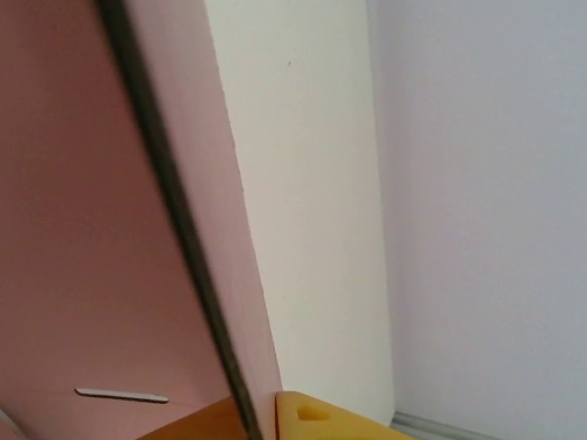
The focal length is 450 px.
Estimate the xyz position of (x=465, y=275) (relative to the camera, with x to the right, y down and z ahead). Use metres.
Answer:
(0.213, 0.070, 0.572)

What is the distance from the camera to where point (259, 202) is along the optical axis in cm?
29.1

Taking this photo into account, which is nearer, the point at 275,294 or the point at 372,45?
the point at 275,294

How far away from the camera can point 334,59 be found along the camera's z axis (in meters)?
0.383

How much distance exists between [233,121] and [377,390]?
0.441m

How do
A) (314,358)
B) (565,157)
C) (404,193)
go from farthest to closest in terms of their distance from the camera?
(404,193) > (565,157) > (314,358)

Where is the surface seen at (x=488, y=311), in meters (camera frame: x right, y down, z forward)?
(0.245, 0.116, 0.579)

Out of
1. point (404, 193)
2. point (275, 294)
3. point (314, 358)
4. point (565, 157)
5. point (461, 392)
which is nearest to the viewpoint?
point (275, 294)

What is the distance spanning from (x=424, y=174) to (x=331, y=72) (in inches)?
8.33

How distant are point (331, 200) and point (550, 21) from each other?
25.6cm

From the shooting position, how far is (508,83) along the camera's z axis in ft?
1.507

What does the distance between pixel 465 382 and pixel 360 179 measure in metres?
0.371

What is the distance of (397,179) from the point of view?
0.548m

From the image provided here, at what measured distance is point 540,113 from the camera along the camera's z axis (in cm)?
45.8

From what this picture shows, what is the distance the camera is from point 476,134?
494 millimetres

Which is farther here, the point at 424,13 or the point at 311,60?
the point at 424,13

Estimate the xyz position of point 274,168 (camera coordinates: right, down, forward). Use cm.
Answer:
(-1.3, -3.4, 30.7)

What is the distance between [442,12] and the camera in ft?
1.501

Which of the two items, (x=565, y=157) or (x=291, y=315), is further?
(x=565, y=157)

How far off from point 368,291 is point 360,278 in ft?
0.121

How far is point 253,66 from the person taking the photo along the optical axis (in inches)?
10.85

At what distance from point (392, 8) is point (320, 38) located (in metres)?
0.158

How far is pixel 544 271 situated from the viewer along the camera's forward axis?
52.4 cm
